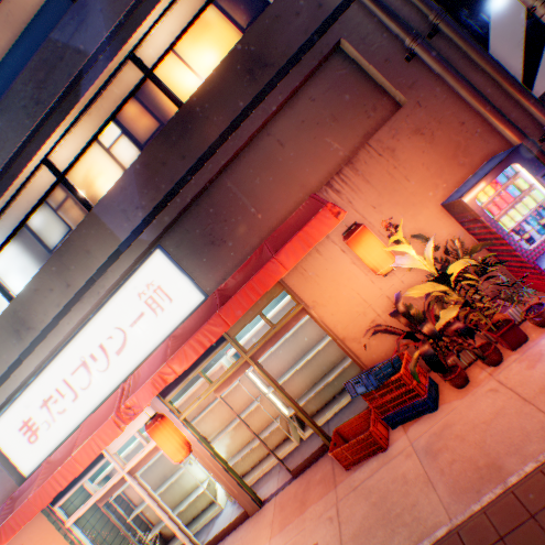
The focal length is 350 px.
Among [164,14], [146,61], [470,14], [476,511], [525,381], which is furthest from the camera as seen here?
[146,61]

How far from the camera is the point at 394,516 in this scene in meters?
4.47

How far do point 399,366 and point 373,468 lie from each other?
1618 mm

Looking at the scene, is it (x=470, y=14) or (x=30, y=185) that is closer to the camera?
(x=470, y=14)

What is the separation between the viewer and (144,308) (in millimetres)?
7258

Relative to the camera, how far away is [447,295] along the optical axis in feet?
17.6

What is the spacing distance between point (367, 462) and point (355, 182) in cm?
474

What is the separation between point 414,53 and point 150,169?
16.7ft

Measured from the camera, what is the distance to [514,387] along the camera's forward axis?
4.73m

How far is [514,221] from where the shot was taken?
18.3 feet

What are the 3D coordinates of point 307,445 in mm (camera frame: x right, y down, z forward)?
(756, 3842, 7882)

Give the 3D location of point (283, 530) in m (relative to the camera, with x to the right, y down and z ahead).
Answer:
(0.17, 4.37, 6.00)

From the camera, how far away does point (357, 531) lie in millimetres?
4736

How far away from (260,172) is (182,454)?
5.50 m

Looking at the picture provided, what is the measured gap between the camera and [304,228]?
5.64m

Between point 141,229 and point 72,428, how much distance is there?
15.7 feet

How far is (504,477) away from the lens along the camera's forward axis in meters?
3.82

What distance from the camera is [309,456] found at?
280 inches

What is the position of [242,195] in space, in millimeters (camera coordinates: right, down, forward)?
(-610, -1522, 6944)

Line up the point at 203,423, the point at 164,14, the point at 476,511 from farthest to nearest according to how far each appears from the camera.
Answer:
the point at 203,423
the point at 164,14
the point at 476,511

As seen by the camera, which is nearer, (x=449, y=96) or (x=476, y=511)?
(x=476, y=511)

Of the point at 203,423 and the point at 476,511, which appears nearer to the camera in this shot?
the point at 476,511

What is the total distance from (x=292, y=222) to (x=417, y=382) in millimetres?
3232
